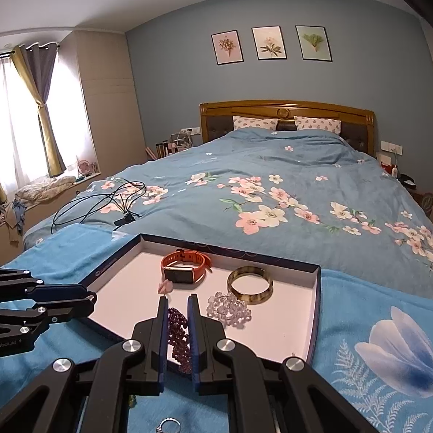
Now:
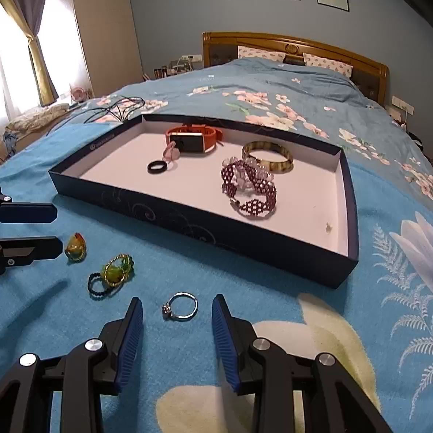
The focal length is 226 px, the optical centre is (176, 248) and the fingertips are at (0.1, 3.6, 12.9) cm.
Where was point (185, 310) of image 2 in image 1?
[172, 430]
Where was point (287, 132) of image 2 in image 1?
[268, 256]
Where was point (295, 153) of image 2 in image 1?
[275, 275]
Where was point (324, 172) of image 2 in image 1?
[301, 291]
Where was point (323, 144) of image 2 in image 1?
[301, 264]
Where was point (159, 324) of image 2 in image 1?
out of view
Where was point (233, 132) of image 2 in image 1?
[221, 258]
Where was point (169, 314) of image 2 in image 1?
out of view
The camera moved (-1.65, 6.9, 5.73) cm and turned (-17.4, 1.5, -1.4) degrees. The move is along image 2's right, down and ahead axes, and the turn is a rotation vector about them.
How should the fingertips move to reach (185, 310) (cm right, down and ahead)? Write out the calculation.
In image 1: (172, 430)
Lens distortion: too large to triangulate
Depth ≈ 13.2 cm
Right of the camera = (x - centre x) · depth / focal length = (185 - 176) · 13.2 / 226 = 0.5 cm
Down from the camera = (y - centre y) · depth / focal length = (310 - 248) · 13.2 / 226 = 3.6 cm
From the fingertips = (right, down, depth) - fingertips = (0.5, 3.6, 13.2) - (0.1, 3.6, 12.9) = (0.4, 0.0, 0.3) cm
Is that point where the fingertips would close? yes
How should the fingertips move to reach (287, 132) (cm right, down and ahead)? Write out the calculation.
In image 1: (268, 256)
Lens distortion: too large to triangulate
Depth ≈ 22.6 cm
Right of the camera ≈ 13.7 cm
Down from the camera ≈ -14.3 cm
From the fingertips = (right, down, depth) - fingertips = (13.7, -14.3, 22.6) - (0.1, 3.6, 12.9) = (13.6, -17.9, 9.7) cm
Is that point where the fingertips would close? no
